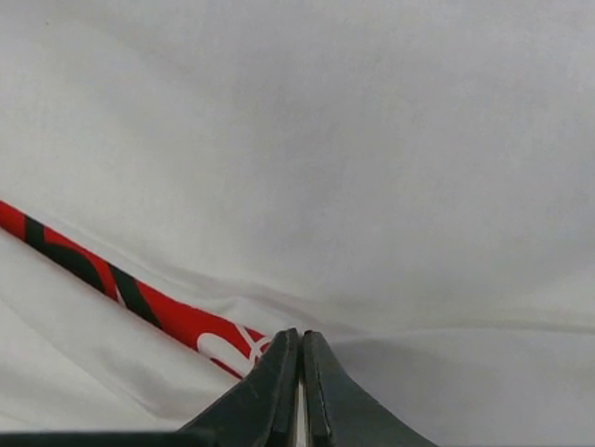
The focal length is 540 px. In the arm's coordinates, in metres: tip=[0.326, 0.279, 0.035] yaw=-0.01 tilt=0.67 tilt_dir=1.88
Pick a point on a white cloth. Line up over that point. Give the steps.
White cloth: at (447, 155)
Spot straight below the gripper: (311, 328)
Gap right in the picture ≈ 0.036 m
Gap up in the picture ≈ 0.050 m
Picture right, in the arm's axes = (cos(yaw), sin(yaw)) = (cos(-0.01), sin(-0.01)) = (1.000, -0.010)
Picture up, in the arm's axes = (-sin(yaw), cos(yaw)) = (0.010, 1.000)
Move = gap right × picture right + gap up × picture up = 0.036 × (1.000, -0.010) + 0.050 × (0.010, 1.000) = (0.036, 0.050) m
Target = tip + move = (0.326, 0.279) + (0.036, 0.050) = (0.362, 0.329) m
Distance to move = √(0.036² + 0.050²) = 0.062 m
Lined up before moving (within 0.02 m)? 0.062 ≥ 0.02, so no
